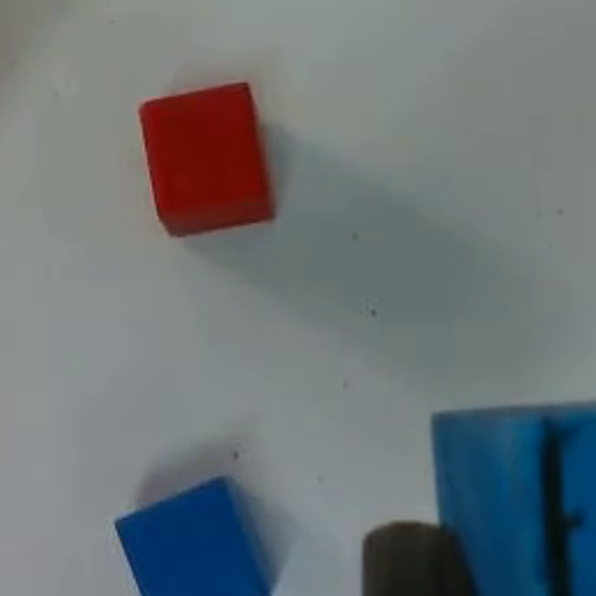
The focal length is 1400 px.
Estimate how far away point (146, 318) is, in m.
0.369
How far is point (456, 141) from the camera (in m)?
0.375
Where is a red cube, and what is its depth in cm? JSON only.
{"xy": [203, 153], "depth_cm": 34.8}
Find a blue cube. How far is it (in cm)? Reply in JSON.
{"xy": [192, 555], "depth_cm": 32.8}
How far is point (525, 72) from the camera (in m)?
0.378
